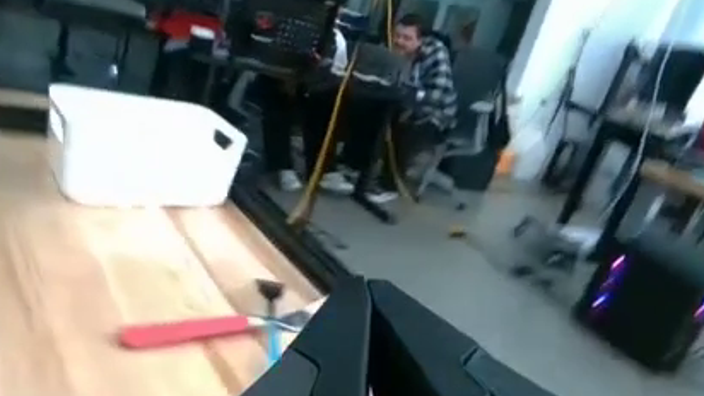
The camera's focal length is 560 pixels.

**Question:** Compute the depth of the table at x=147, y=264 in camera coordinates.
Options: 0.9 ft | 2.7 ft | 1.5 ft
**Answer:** 1.5 ft

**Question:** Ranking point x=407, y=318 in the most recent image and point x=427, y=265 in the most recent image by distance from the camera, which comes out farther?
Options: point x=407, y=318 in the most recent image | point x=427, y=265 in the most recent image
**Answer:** point x=427, y=265 in the most recent image

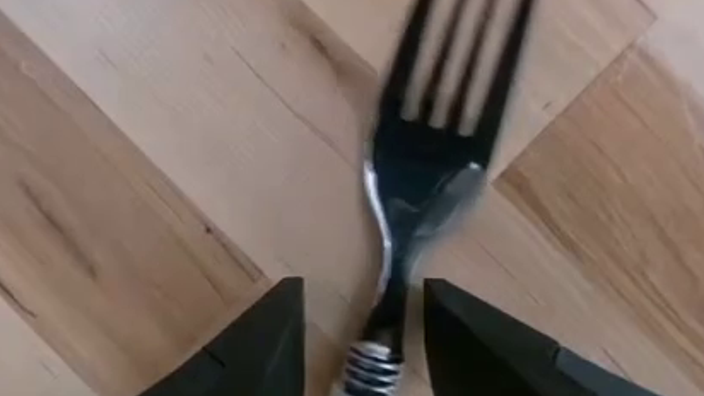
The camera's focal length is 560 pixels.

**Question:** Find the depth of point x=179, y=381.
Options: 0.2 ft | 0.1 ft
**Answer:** 0.2 ft

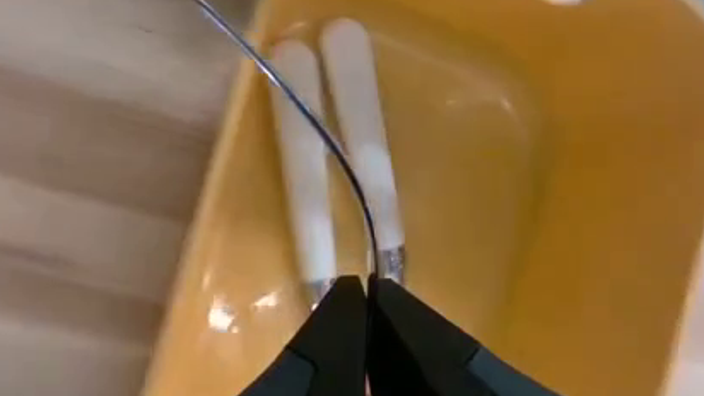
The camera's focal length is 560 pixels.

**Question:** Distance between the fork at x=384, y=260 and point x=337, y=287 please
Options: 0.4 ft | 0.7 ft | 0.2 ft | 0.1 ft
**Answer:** 0.4 ft

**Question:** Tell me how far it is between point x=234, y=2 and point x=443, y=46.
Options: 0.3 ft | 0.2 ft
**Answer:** 0.3 ft

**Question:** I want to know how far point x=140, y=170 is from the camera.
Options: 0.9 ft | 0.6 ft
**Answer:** 0.6 ft

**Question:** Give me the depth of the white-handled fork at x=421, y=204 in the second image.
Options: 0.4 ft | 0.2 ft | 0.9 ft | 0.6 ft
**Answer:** 0.4 ft

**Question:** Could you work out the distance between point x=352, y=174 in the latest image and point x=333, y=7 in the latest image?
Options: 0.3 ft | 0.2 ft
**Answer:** 0.2 ft

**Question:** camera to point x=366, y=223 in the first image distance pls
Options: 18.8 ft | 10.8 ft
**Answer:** 10.8 ft

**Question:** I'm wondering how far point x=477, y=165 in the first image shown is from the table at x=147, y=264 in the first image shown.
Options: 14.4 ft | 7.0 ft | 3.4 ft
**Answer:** 14.4 ft

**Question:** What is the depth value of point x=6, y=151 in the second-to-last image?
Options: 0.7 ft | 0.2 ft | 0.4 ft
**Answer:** 0.4 ft

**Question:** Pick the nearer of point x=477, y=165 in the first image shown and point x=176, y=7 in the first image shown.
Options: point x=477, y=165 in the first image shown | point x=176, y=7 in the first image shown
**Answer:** point x=176, y=7 in the first image shown

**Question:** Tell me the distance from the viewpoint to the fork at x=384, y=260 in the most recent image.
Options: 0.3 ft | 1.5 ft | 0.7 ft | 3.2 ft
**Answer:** 0.7 ft

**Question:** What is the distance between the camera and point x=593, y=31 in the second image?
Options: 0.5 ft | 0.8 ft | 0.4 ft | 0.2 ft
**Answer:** 0.4 ft

